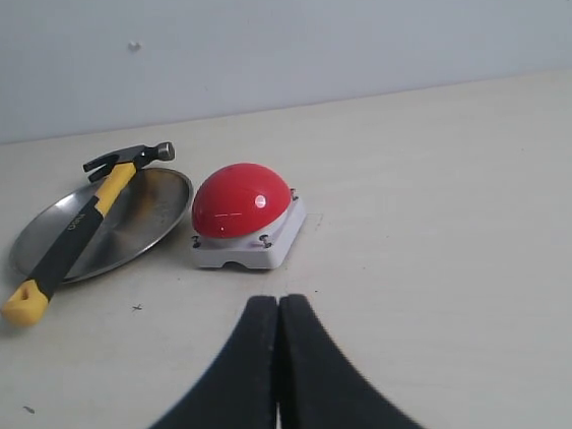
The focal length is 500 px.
Comparing the red button at (243, 199) and the hammer at (76, 227), the smaller distance from the camera belongs to the red button.
The point at (547, 175) sits eighteen inches from the camera.
From the lens, the point at (173, 157) is about twenty-five inches away.
The estimated distance from the red button at (243, 199) to the hammer at (76, 227) is seven inches.
